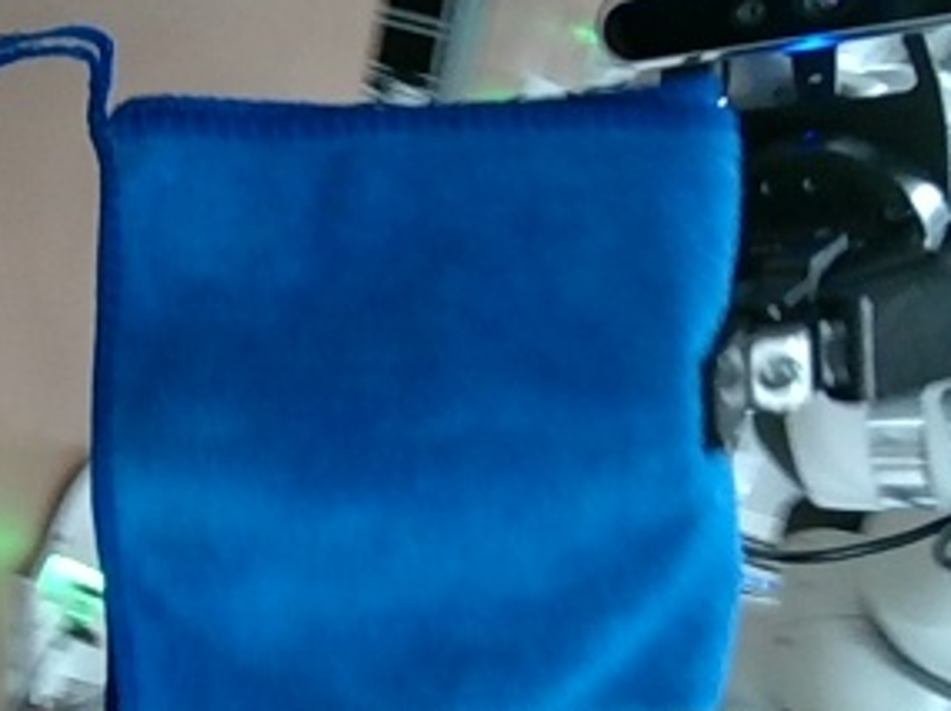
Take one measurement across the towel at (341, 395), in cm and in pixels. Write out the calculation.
True size ≈ 12.9 cm
Edge pixels: (95, 395), (702, 395)
Size in the image = 702 - 95 = 607 px
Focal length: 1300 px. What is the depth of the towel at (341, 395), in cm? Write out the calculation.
Depth = focal length · true size / size in the image = 1300 · 12.9 / 607 = 27.6 cm
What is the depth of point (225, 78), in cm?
116.3
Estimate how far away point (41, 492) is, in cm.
104.3
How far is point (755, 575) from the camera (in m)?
0.530
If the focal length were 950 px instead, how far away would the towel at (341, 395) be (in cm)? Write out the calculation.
Depth = focal length · true size / size in the image = 950 · 12.9 / 607 = 20.2 cm
